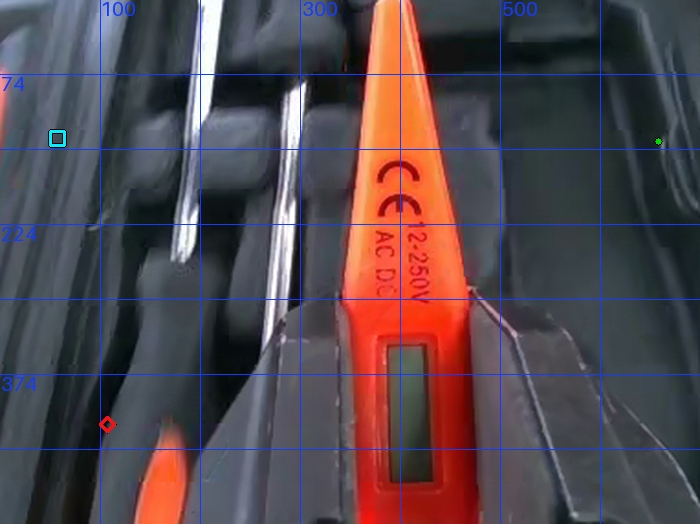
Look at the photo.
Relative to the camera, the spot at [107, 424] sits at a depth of 14.3 cm.
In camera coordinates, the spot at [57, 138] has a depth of 16.6 cm.
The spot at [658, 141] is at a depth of 14.9 cm.
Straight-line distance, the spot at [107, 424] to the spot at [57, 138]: 6.7 cm.
